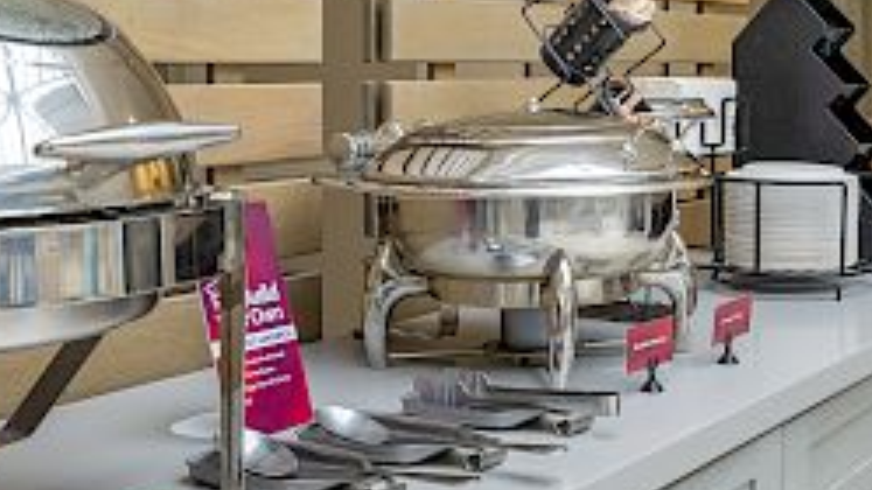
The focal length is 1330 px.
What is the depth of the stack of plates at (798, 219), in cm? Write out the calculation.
Opposite edges: (718, 219), (860, 219)
Real size ≈ 24.2 cm
Size in the image = 860 - 718 = 142 px
Depth = focal length × real size / size in the image = 1330 × 24.2 / 142 = 226.7 cm
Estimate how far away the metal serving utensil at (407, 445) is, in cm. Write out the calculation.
Opposite edges: (308, 427), (499, 465)
Real size ≈ 19.0 cm
Size in the image = √((499 - 308)² + (465 - 427)²) = 195 px
Depth = focal length × real size / size in the image = 1330 × 19.0 / 195 = 129.6 cm
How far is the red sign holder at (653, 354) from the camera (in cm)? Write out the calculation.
Opposite edges: (652, 318), (650, 393)
Real size ≈ 8.8 cm
Size in the image = √((652 - 650)² + (393 - 318)²) = 75 px
Depth = focal length × real size / size in the image = 1330 × 8.8 / 75 = 156.1 cm
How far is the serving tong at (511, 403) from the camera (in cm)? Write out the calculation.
Opposite edges: (410, 386), (616, 414)
Real size ≈ 22.1 cm
Size in the image = √((616 - 410)² + (414 - 386)²) = 208 px
Depth = focal length × real size / size in the image = 1330 × 22.1 / 208 = 141.3 cm
